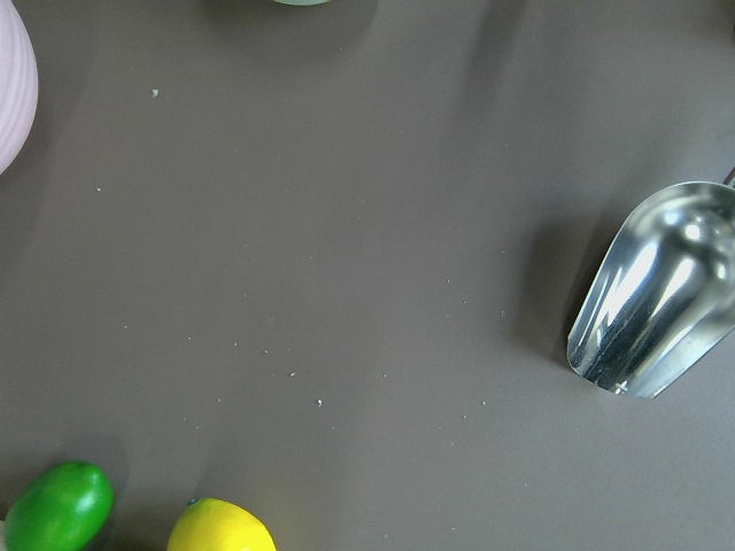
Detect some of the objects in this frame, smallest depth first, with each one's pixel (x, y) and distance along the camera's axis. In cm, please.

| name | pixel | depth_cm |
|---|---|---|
| pink ribbed bowl | [18, 72] | 31.5 |
| yellow lemon | [207, 524] | 32.1 |
| metal scoop | [662, 295] | 34.9 |

